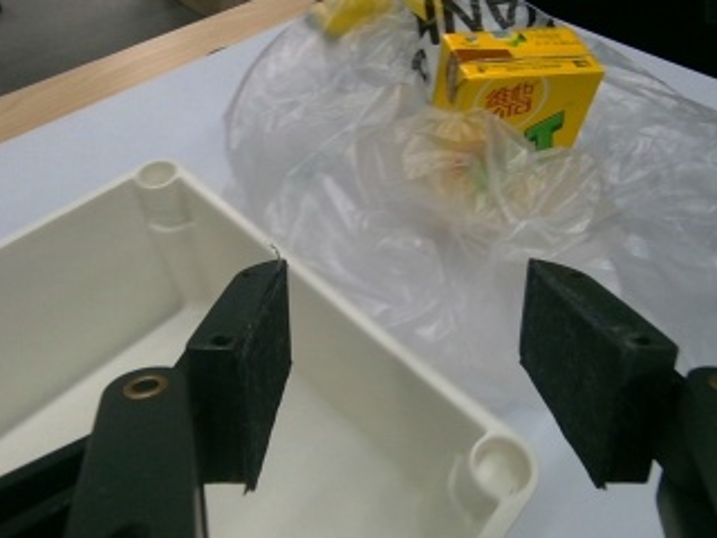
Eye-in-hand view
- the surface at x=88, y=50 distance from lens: 1529 mm
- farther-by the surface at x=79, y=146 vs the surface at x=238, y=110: 89 mm
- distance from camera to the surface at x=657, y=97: 286 mm
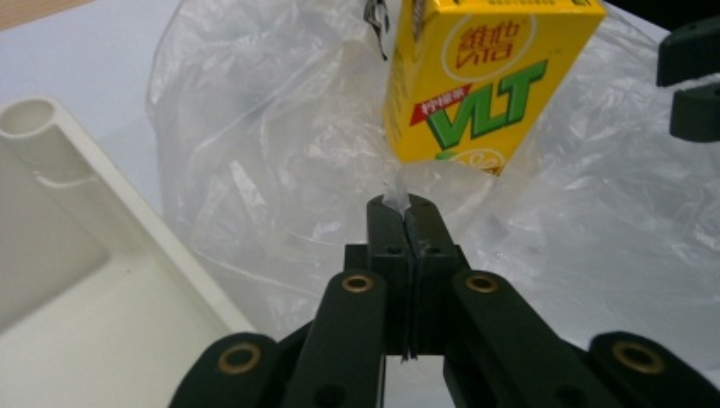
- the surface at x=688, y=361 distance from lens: 163 mm
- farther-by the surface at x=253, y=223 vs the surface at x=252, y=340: 123 mm
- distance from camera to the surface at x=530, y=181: 205 mm
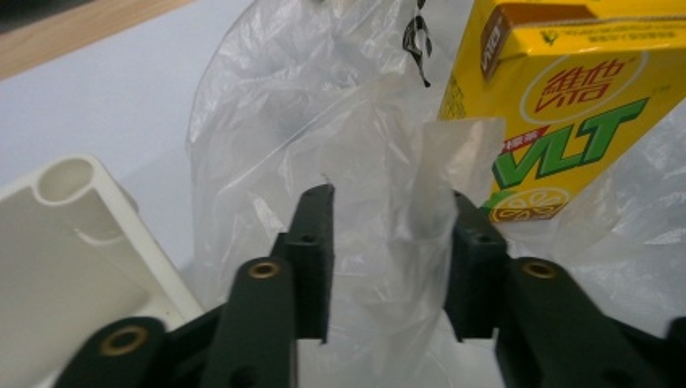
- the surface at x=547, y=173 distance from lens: 145 mm
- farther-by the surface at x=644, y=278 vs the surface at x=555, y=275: 94 mm
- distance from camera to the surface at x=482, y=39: 112 mm
